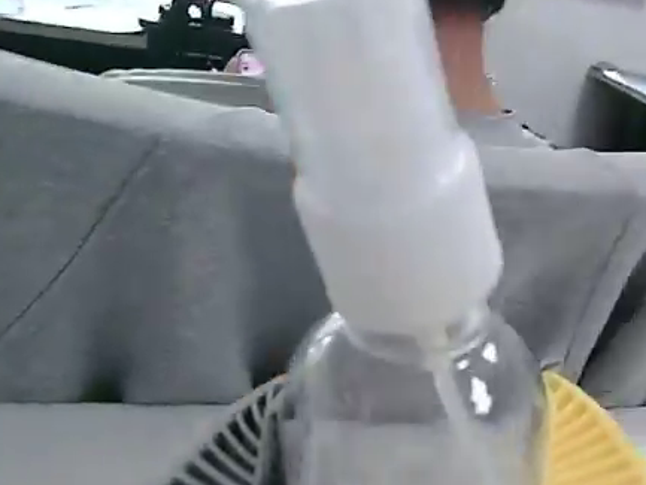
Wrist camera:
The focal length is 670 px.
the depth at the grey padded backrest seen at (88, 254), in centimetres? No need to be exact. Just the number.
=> 33
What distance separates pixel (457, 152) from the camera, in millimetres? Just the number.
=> 89
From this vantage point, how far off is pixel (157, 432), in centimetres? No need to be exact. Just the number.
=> 37
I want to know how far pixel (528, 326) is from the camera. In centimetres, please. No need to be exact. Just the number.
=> 37
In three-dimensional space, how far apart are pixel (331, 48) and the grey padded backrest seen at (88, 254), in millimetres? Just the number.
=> 281
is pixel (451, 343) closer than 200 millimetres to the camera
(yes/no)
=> yes
